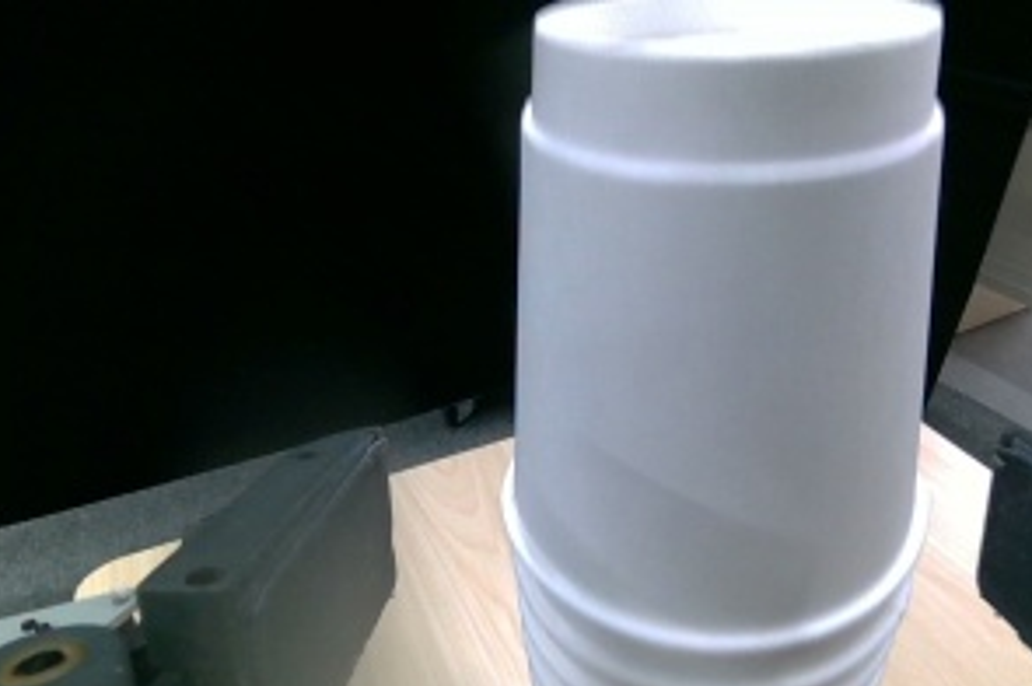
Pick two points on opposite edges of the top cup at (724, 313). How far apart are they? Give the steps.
Physical size ≈ 6.4 cm
Edges: (519, 309), (924, 317)
Size in the image = sqrt((924 - 519)^2 + (317 - 309)^2) = 405 px
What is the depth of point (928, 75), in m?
0.102
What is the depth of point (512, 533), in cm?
15.5
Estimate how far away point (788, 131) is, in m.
0.094
